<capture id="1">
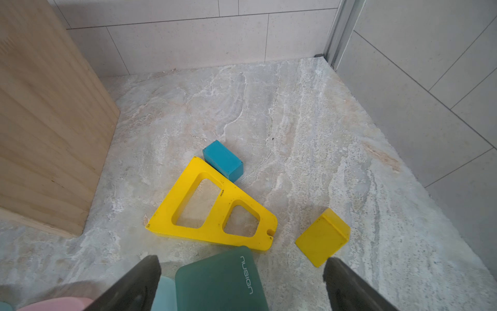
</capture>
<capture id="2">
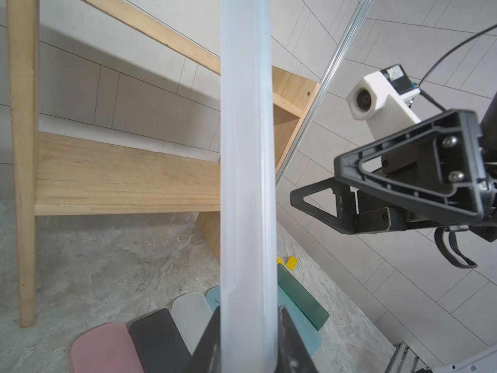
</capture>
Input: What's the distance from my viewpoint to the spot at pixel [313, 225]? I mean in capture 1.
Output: Close to 0.174 metres.
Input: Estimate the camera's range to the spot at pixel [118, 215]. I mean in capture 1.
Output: It's roughly 0.205 metres from the lens.
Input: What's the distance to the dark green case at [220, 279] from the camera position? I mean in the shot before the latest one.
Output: 0.149 metres from the camera.
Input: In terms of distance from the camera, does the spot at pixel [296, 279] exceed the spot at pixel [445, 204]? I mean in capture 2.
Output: yep
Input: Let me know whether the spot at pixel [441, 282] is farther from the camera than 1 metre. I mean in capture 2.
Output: nope
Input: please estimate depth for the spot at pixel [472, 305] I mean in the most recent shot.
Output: 0.558 metres.
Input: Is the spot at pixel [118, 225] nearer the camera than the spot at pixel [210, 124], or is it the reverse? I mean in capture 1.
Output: It's the spot at pixel [118, 225].
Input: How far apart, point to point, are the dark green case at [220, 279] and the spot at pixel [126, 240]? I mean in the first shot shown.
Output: Approximately 0.115 metres.
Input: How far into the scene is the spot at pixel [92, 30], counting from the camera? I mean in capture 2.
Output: 0.439 metres.
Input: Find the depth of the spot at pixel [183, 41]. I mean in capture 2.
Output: It's about 0.241 metres away.
